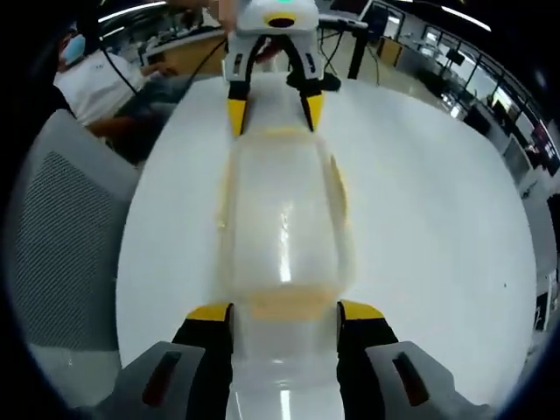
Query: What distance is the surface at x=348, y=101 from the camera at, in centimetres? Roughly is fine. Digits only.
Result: 27
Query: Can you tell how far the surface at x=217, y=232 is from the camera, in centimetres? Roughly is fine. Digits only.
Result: 16
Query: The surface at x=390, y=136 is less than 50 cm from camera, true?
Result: yes
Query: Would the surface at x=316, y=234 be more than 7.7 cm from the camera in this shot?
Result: yes
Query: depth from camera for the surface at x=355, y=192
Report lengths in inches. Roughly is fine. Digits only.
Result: 7
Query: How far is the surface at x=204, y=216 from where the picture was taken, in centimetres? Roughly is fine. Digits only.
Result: 17
